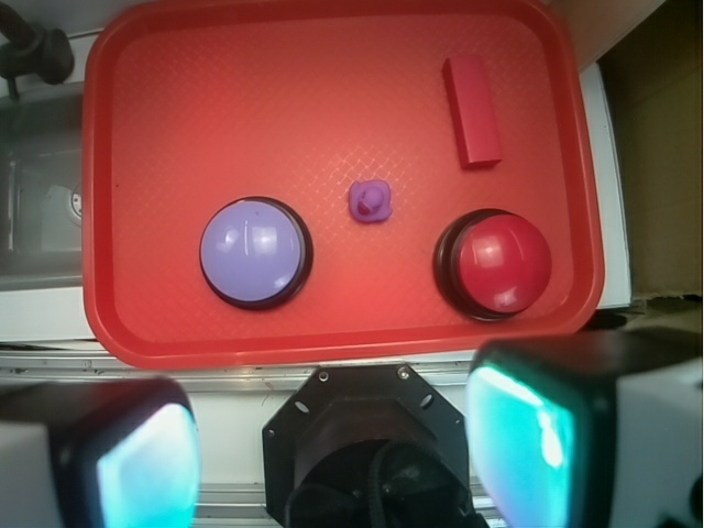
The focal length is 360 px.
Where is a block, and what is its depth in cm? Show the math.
Position in the image: (472, 112)
Edge pixels: (453, 115), (493, 107)
Span in pixels = √((493 − 453)² + (115 − 107)²) = 41 px
Real span ≈ 3.3 cm
Distance = focal length × real span / span in pixels = 360 × 3.3 / 41 = 29.0 cm
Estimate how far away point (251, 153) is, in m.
0.293
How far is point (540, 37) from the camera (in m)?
0.295
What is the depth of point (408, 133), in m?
0.296
